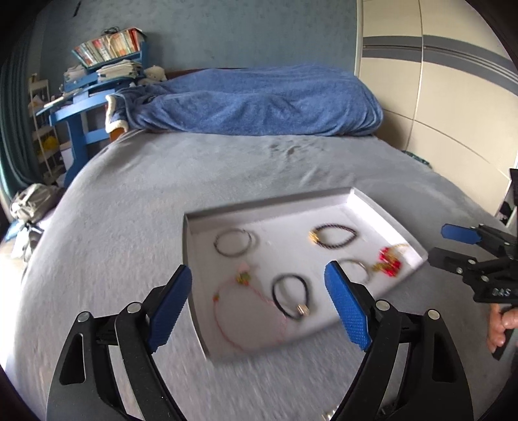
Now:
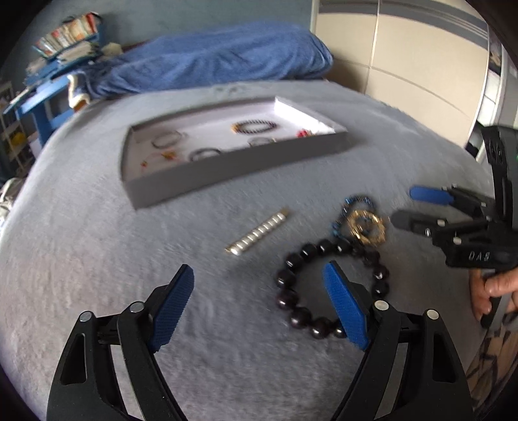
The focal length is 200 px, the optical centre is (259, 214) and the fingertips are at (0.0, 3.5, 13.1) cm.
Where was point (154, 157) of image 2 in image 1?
[227, 285]
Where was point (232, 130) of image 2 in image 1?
[312, 240]
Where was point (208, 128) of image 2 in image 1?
[280, 228]
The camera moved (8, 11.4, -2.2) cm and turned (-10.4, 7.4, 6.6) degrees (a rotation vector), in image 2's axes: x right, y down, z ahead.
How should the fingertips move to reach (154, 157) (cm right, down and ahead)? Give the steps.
Match in image 1: (227, 285)
Lens distortion: too large to triangulate
Estimated depth: about 24.3 cm
Right of the camera: about -14.5 cm
Down from the camera: about -7.9 cm
From the fingertips = (right, down, depth) - fingertips = (-14.5, -7.9, 24.3) - (0.0, 3.5, 13.1) = (-14.5, -11.4, 11.2) cm
Between the fingers? no
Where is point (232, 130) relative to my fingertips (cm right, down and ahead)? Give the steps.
Match in image 1: (312, 240)
Lens distortion: too large to triangulate
Estimated depth: about 30.3 cm
Right of the camera: about -4.3 cm
Down from the camera: about -13.6 cm
From the fingertips = (right, down, depth) - fingertips = (-4.3, -13.6, 30.3) - (0.0, 3.5, 13.1) = (-4.3, -17.1, 17.2) cm
Between the fingers? no
